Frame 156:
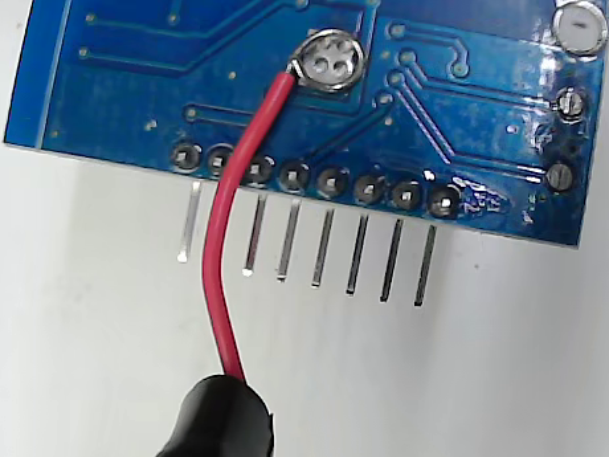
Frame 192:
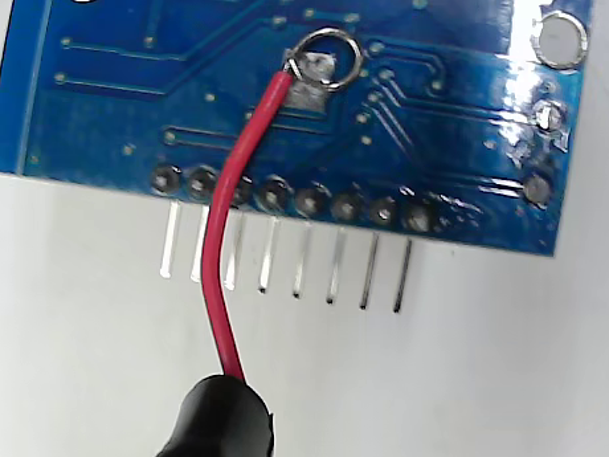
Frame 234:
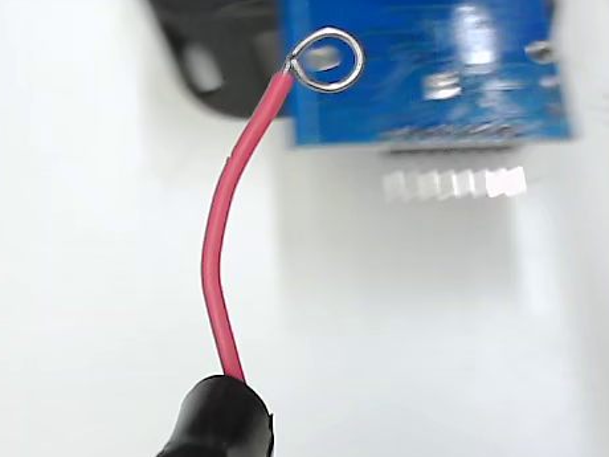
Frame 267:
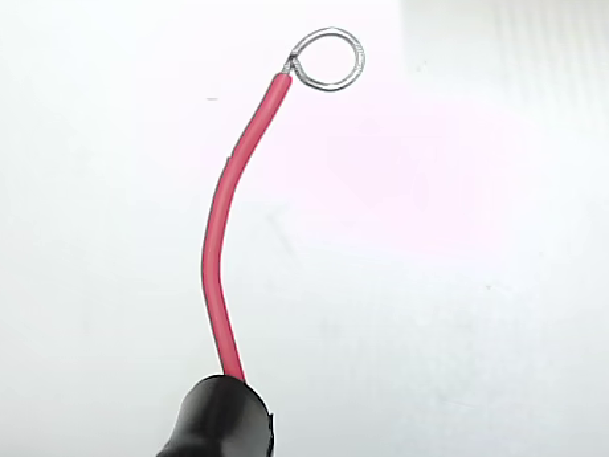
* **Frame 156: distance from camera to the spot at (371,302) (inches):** 8.4
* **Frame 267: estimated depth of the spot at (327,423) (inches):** 9.1
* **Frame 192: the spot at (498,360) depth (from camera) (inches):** 8.4
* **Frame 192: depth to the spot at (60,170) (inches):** 5.3
